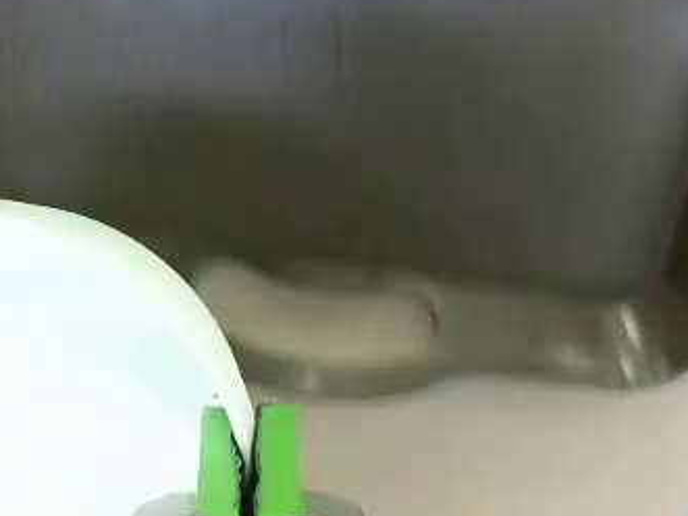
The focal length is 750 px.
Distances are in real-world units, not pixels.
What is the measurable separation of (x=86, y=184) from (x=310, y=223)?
0.259 ft

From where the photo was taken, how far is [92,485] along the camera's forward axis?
16.5cm

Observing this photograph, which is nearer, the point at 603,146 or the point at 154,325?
the point at 154,325

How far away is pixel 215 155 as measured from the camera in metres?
0.25

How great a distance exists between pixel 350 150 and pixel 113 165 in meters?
0.08

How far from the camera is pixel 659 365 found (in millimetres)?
257

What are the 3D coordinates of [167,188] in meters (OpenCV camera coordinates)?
(-0.060, -0.024, 0.250)

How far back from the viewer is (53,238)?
0.450ft

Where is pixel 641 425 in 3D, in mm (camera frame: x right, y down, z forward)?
(127, 70, 299)

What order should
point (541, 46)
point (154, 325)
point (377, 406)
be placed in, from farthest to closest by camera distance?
point (377, 406) > point (541, 46) > point (154, 325)

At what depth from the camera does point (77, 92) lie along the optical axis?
0.770ft

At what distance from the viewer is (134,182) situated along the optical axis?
249 millimetres

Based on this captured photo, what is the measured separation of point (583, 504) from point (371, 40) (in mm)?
220

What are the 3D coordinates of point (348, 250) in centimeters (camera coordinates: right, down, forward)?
(0.2, -0.2, 26.1)

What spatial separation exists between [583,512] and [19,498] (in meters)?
0.25

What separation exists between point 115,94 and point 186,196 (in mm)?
42

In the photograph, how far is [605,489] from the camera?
313 mm

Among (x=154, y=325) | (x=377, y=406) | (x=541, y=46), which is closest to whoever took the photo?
(x=154, y=325)

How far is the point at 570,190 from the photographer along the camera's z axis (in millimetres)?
253

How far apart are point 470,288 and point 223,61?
0.381ft

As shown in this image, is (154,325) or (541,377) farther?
(541,377)

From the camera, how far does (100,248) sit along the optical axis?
0.459 feet

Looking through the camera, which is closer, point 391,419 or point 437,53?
point 437,53
